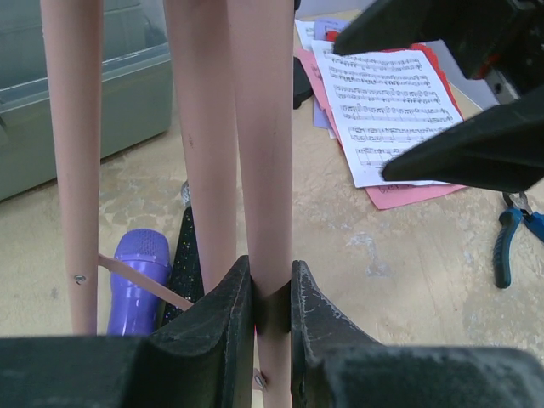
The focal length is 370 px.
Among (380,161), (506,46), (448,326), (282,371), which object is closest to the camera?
(282,371)

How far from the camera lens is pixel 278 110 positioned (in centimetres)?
8.9

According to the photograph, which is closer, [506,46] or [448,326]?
[506,46]

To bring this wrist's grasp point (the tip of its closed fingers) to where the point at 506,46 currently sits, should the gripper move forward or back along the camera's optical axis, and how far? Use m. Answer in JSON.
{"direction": "forward", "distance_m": 0.050}

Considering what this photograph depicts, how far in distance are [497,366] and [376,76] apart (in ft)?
1.987

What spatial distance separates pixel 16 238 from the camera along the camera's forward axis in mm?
348

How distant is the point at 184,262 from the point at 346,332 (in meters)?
0.255

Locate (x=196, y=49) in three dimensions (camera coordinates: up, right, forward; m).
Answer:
(0.046, -0.022, 0.110)

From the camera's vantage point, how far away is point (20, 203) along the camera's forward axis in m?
0.370

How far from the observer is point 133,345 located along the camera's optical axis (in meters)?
0.037

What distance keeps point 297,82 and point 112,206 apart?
0.294 meters

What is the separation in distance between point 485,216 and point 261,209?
433 mm

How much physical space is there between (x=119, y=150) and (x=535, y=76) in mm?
393

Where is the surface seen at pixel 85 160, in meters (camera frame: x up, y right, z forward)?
(0.014, -0.059, 0.120)

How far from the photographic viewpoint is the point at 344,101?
526 millimetres

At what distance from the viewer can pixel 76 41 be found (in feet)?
0.329

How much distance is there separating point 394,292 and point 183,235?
21.5 centimetres

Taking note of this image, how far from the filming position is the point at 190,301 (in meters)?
0.291

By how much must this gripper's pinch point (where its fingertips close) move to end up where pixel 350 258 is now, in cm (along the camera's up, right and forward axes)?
(-3.2, 8.1, 23.3)

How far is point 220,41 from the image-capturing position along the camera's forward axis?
0.355ft

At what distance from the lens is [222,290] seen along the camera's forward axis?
10.6 cm

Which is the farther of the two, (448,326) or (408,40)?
(448,326)

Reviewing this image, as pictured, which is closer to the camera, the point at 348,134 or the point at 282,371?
the point at 282,371

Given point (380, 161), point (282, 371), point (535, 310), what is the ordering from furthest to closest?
1. point (380, 161)
2. point (535, 310)
3. point (282, 371)

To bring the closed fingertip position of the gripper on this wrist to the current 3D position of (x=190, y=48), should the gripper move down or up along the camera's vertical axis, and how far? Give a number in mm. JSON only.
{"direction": "up", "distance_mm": 71}

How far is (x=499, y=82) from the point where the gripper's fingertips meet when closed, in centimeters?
17.3

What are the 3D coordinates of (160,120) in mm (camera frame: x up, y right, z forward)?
(94, -125, 421)
